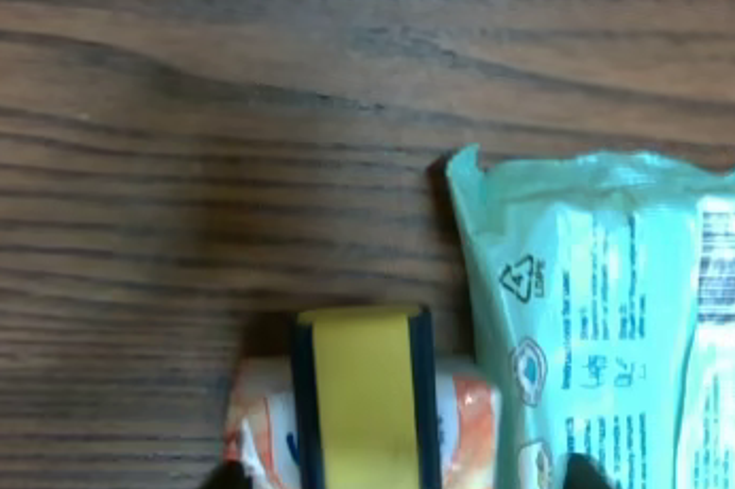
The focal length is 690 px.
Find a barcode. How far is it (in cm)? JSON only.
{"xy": [731, 288], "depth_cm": 14.2}
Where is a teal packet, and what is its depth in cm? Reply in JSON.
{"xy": [636, 251], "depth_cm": 13.8}
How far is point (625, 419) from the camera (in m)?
0.138
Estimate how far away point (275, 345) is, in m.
0.147
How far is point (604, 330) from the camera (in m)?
0.136
